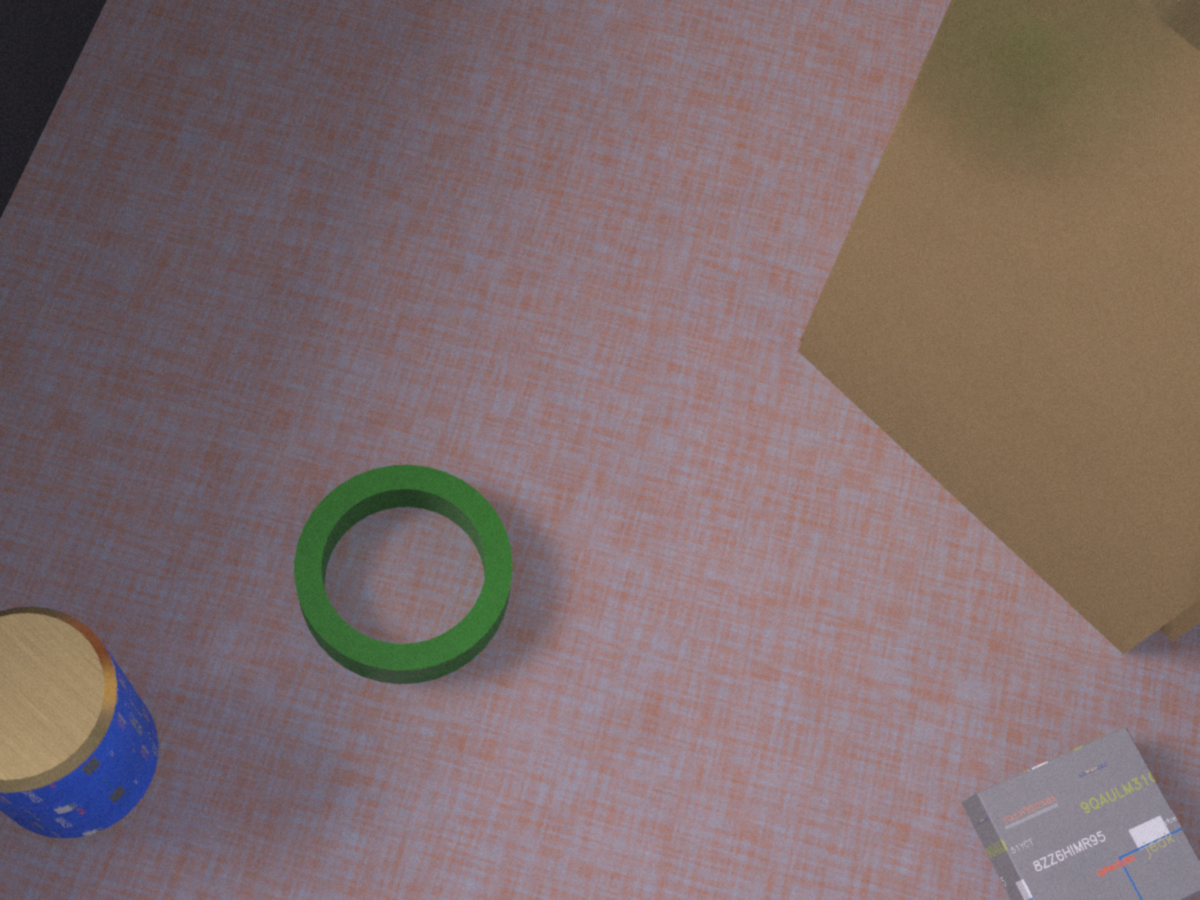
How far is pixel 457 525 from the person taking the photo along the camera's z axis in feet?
2.576

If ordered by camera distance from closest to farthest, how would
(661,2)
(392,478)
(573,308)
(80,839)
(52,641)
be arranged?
1. (52,641)
2. (80,839)
3. (392,478)
4. (573,308)
5. (661,2)

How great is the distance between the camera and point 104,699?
0.627 meters

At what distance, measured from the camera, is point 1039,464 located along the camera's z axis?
737mm

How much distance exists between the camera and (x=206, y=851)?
2.344ft

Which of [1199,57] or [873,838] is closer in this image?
[1199,57]

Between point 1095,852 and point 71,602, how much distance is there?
0.483 m

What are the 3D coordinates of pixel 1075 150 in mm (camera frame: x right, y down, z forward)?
(172, -109, 585)

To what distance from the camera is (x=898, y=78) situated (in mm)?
914

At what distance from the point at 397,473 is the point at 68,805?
21.2 centimetres

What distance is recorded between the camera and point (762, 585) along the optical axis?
787 millimetres

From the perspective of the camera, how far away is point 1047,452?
0.725 meters

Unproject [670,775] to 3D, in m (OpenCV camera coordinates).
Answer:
(0.033, 0.151, 0.746)

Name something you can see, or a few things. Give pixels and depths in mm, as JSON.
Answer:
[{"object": "can", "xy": [68, 728], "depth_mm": 621}]

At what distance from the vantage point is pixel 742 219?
34.18 inches

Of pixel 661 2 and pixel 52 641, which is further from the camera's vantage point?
pixel 661 2

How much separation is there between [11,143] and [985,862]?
59.3cm

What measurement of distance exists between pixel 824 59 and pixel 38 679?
1.793 ft
